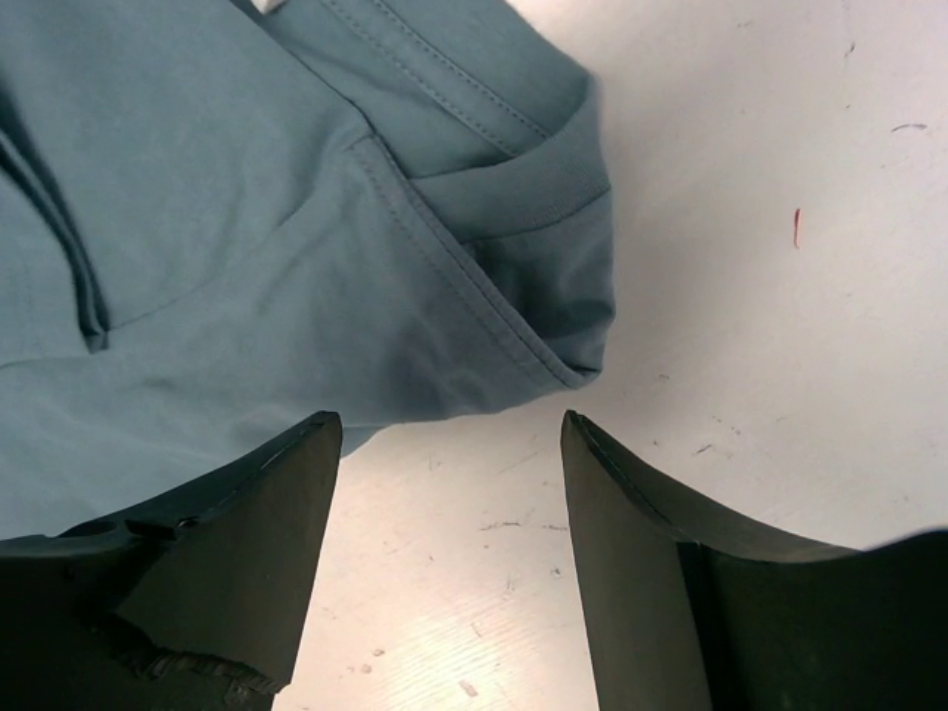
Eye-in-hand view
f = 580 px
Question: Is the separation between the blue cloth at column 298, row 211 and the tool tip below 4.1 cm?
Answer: no

